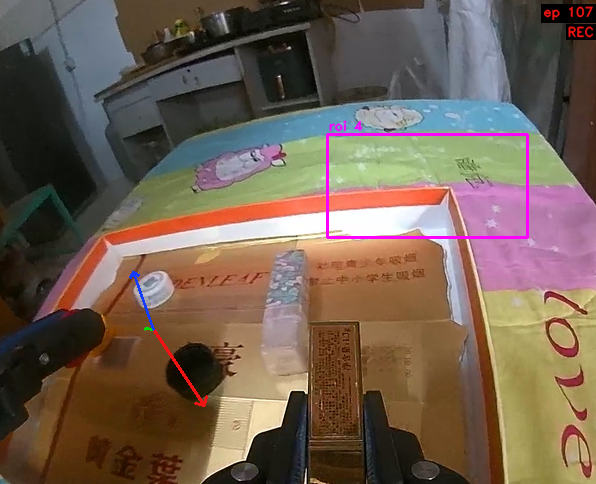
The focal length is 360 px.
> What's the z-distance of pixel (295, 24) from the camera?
around 131.5 cm
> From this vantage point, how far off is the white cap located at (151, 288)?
around 24.7 cm
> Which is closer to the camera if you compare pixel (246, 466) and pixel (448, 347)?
pixel (246, 466)
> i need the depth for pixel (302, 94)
around 160.2 cm
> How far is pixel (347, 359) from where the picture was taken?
around 11.5 cm
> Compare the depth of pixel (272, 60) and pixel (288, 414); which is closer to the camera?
pixel (288, 414)
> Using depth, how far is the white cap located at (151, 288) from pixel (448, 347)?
around 20.2 cm
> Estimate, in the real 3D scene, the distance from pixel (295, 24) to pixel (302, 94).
around 36.9 cm
